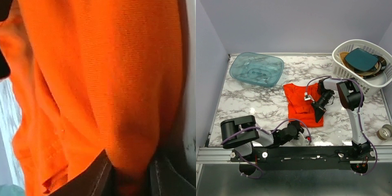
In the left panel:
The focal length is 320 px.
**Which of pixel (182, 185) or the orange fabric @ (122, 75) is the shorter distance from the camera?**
pixel (182, 185)

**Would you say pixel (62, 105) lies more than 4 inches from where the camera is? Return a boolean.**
true

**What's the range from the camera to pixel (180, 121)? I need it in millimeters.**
128 millimeters

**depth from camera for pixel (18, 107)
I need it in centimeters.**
44.1 centimeters

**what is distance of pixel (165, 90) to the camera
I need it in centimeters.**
12.0 centimeters

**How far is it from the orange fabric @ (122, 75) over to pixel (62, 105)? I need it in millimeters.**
61 millimeters

